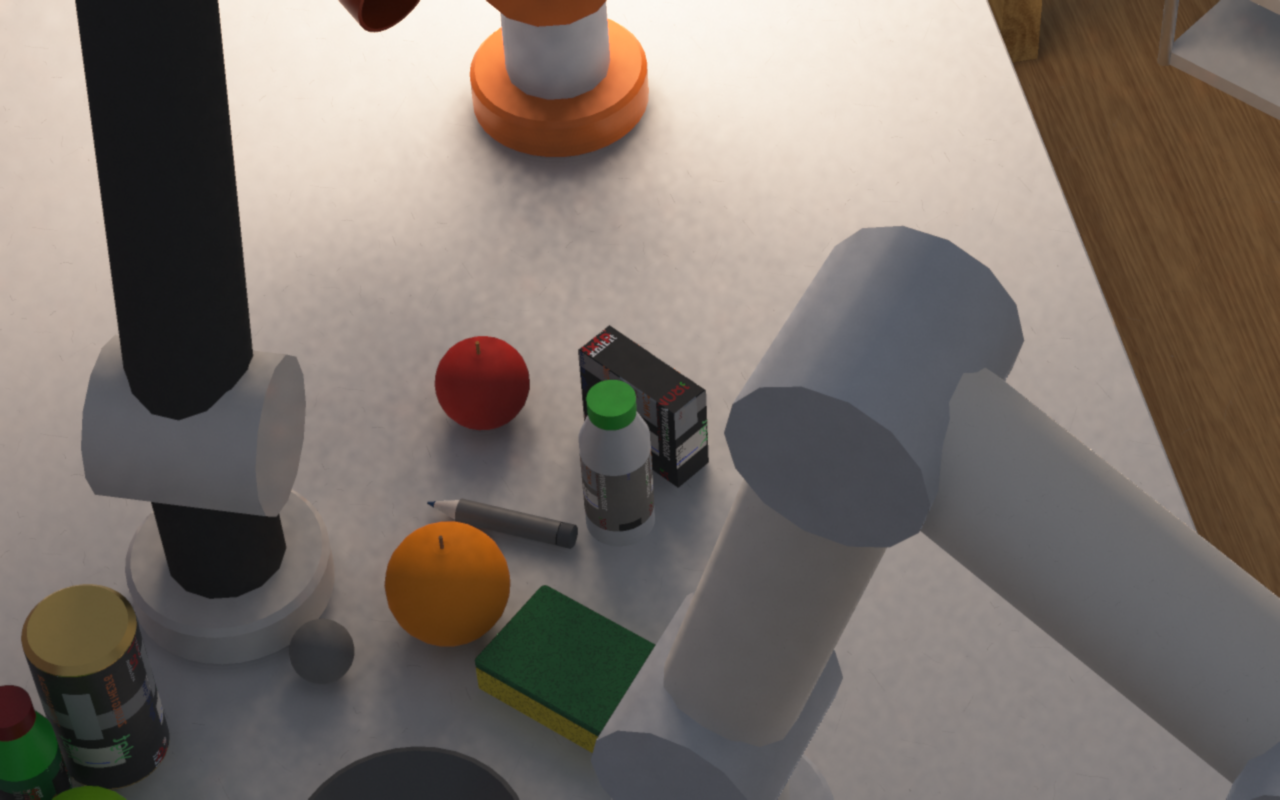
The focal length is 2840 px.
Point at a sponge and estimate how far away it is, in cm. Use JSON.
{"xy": [562, 665], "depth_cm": 170.4}
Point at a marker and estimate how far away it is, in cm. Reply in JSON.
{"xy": [509, 522], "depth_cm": 179.9}
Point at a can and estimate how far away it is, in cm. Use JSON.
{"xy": [96, 685], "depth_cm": 161.3}
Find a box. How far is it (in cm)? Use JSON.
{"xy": [656, 401], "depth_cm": 178.4}
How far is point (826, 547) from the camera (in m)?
1.329
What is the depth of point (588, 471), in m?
1.756
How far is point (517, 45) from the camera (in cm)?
200.6
